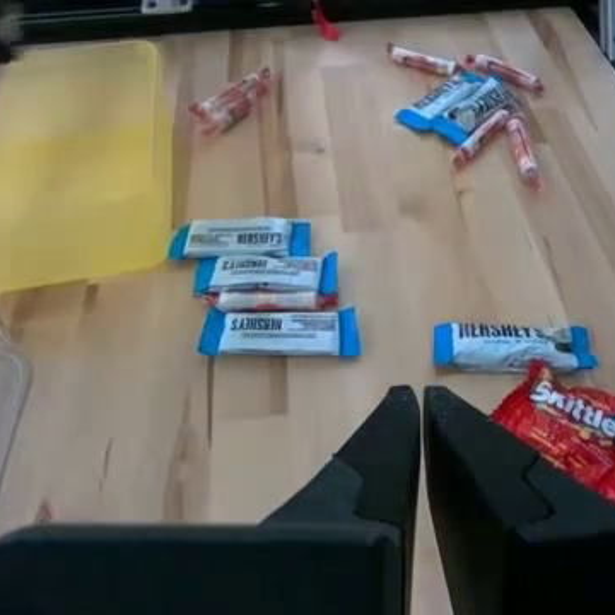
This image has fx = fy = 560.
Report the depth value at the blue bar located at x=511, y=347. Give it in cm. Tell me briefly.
32.0 cm or so.
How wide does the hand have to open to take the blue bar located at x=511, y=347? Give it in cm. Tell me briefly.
Looks like 2.8 cm.
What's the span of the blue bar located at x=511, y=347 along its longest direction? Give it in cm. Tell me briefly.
About 9.4 cm, I think.
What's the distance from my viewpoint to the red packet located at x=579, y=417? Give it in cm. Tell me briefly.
I'd estimate 29.3 cm.
